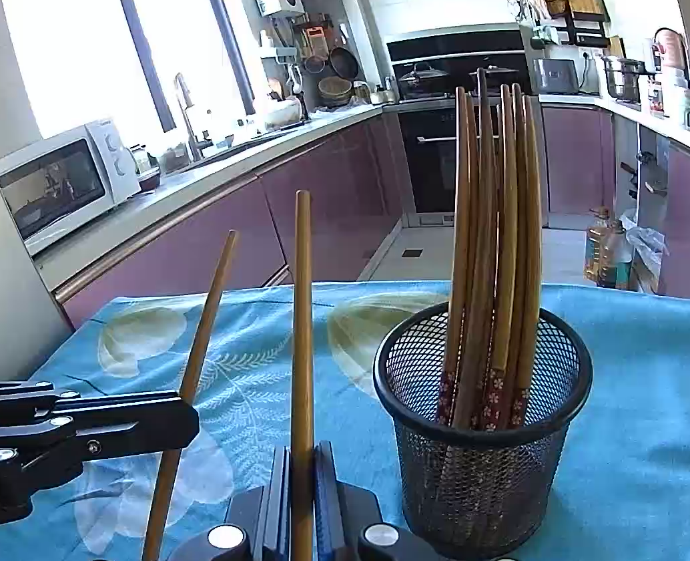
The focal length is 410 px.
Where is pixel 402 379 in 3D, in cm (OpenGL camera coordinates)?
(2.5, -4.2, -17.2)

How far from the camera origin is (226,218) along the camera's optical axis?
1038 mm

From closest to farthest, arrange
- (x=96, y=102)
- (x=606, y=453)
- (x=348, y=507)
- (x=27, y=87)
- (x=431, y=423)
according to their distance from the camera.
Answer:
(x=348, y=507) → (x=431, y=423) → (x=606, y=453) → (x=27, y=87) → (x=96, y=102)

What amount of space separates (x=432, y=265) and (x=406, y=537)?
6.672 ft

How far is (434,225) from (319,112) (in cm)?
99.6

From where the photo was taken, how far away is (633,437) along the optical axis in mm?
192

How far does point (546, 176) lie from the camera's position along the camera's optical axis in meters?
2.090

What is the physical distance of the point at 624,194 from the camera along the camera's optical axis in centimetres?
161.1

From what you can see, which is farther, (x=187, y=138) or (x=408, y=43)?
(x=408, y=43)

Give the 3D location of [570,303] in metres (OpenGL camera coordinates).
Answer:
(0.187, -0.011, -0.303)

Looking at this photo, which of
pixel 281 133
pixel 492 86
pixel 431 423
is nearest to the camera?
pixel 431 423

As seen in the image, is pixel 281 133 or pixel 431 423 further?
pixel 281 133

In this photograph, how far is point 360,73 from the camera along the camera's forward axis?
263.7 centimetres

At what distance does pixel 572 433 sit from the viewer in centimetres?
20.8

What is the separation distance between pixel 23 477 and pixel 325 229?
60.99 inches

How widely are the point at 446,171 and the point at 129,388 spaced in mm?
2259

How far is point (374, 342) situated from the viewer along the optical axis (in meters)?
0.328

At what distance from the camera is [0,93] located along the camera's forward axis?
82.8cm

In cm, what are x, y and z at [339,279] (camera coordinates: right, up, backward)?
(-2.0, 0.4, -170.6)

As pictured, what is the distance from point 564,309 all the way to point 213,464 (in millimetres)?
291

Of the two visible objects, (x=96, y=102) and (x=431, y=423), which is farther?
(x=96, y=102)

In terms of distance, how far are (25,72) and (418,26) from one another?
2312 mm

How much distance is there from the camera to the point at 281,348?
0.344 metres
